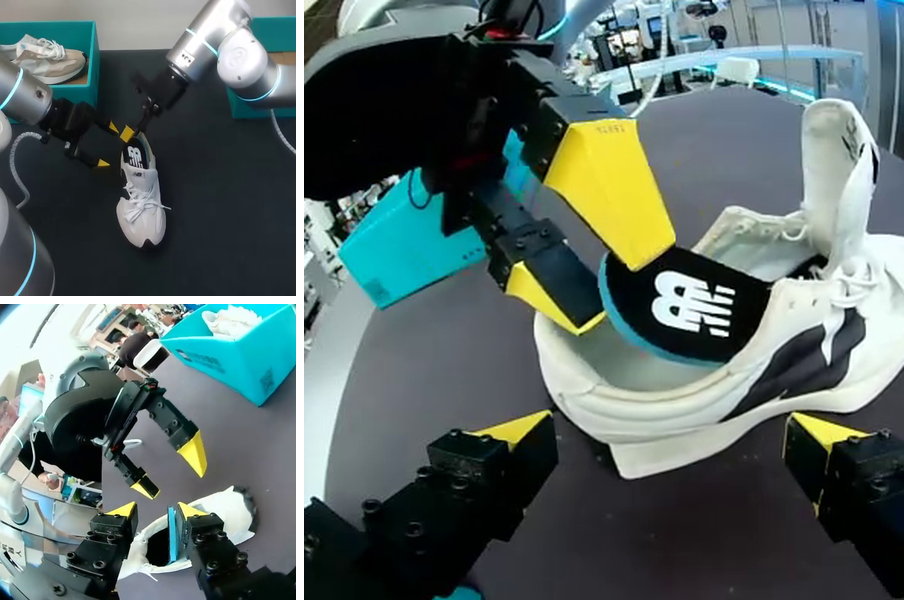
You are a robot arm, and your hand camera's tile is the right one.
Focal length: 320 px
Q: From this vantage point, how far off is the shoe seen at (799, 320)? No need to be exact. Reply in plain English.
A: The depth is 5 in.
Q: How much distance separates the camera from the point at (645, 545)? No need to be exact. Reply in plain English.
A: I'd estimate 6 in.
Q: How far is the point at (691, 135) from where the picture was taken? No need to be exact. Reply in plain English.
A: The depth is 22 in.
